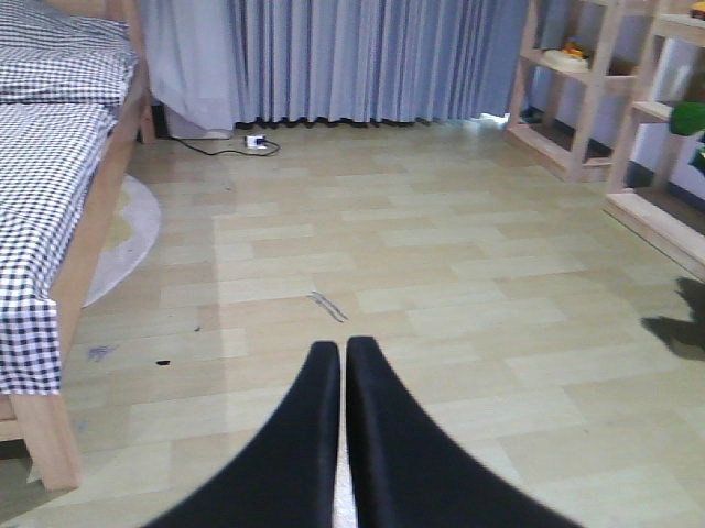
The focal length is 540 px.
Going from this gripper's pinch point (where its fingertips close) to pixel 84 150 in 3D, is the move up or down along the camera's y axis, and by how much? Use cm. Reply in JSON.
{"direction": "up", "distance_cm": 26.9}

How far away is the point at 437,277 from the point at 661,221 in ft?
3.347

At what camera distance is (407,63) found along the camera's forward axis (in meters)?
3.125

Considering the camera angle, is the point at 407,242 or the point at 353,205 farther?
the point at 353,205

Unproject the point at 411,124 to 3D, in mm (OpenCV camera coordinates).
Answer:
(435, -723, 3378)

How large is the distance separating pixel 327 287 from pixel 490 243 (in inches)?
27.93

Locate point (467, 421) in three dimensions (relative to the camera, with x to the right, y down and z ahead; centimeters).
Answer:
(30.4, 43.4, 131.8)

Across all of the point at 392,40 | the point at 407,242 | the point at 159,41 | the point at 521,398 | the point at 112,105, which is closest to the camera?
the point at 521,398

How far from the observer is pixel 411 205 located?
2368 millimetres

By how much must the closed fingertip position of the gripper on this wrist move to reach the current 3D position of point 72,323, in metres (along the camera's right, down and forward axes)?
(-0.538, 0.135, 0.978)

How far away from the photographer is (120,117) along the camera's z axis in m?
1.887

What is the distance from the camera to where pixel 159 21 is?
2.673 metres

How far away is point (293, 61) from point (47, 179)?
201.8 centimetres

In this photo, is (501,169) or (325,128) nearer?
(501,169)

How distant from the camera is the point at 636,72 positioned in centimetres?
249.5

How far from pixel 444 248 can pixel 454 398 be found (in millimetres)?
770

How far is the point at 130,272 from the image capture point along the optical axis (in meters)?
1.797

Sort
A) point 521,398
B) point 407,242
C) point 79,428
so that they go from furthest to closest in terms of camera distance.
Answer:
1. point 407,242
2. point 521,398
3. point 79,428

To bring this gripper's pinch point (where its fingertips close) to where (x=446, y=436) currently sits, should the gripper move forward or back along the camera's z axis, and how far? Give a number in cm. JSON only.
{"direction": "back", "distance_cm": 4.2}

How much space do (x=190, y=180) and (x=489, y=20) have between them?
1933 millimetres

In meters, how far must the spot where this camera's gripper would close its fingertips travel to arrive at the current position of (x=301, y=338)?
1.458

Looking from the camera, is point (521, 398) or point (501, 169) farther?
point (501, 169)

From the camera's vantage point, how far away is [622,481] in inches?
47.19

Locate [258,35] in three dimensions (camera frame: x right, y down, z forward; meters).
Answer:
(-0.440, -1.095, 2.910)

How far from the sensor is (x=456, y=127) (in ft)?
11.066

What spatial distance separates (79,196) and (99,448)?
0.565m

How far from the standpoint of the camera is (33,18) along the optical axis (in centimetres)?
230.3
